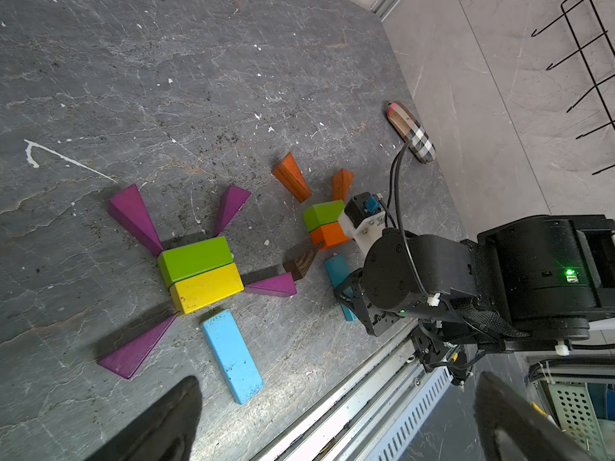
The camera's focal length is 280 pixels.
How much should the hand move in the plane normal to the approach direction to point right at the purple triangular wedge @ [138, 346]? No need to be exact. Left by 162 mm; down by 89 mm
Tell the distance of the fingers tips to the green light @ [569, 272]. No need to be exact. 176 mm
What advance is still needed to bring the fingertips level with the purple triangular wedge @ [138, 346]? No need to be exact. 101 mm
